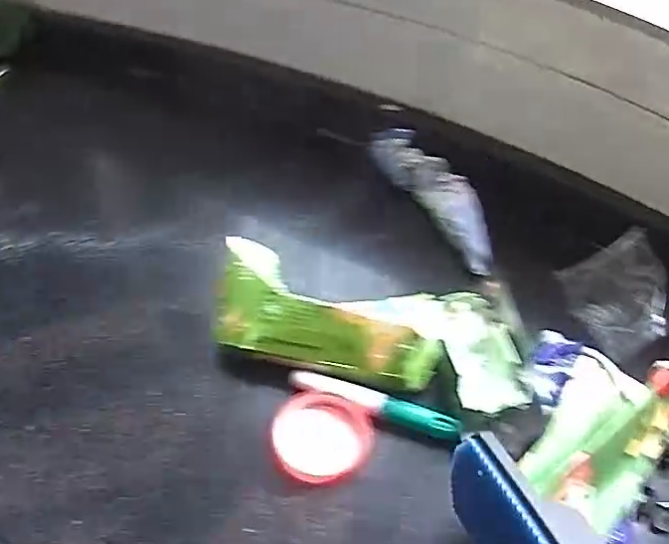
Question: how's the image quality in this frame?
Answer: Blurry, with blown-out highlights

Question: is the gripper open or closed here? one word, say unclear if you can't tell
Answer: Unclear

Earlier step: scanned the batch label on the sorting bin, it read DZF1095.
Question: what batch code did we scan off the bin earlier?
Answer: DZF1095

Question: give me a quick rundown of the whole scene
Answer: A dark surface, possibly a conveyor belt, with a pale wall or rail along the top edge. Mixed litter sits on it: green packaging, a green and white marker-like item, a round red item with a white centre, and some crumpled plastic. A dark blue part with a ridged edge pokes in at the bottom.

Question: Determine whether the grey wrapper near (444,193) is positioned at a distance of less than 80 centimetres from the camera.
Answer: yes

